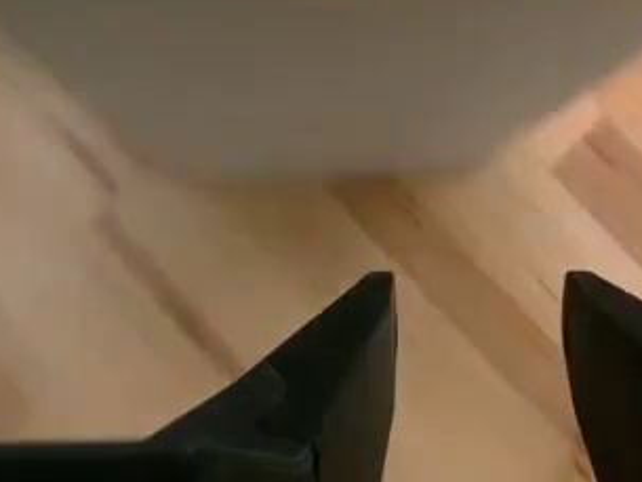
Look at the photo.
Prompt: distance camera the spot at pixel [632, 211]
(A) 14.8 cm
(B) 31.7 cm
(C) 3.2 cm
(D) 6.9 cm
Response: B

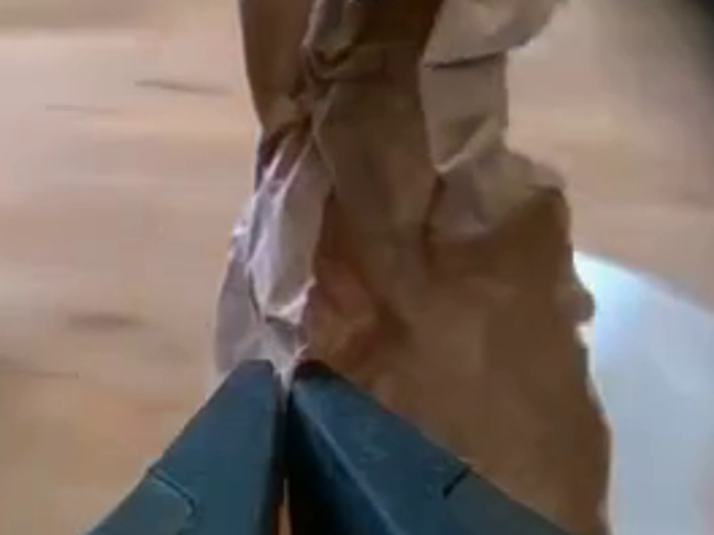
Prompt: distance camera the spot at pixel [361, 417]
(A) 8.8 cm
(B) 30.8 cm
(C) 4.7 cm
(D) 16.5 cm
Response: A

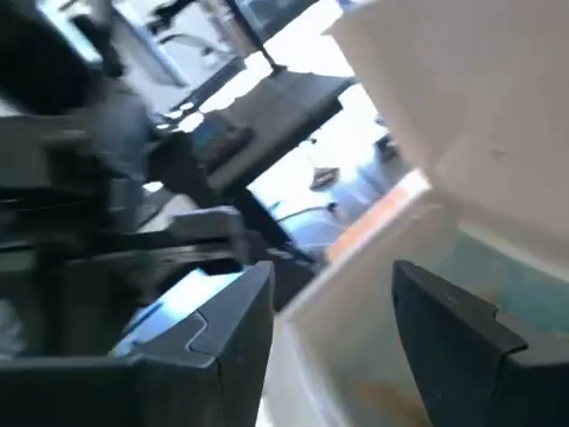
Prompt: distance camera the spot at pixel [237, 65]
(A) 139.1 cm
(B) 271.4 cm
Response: B

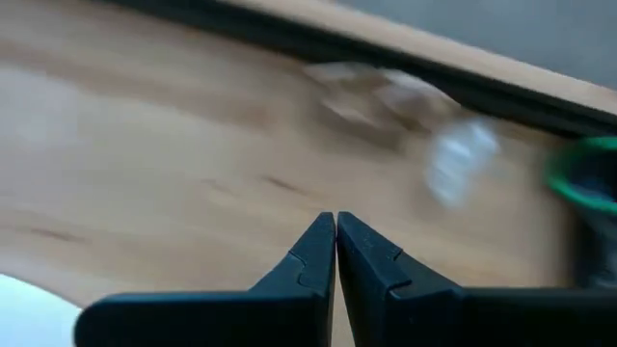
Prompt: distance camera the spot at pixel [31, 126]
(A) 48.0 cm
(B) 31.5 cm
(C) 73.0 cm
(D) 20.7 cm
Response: D

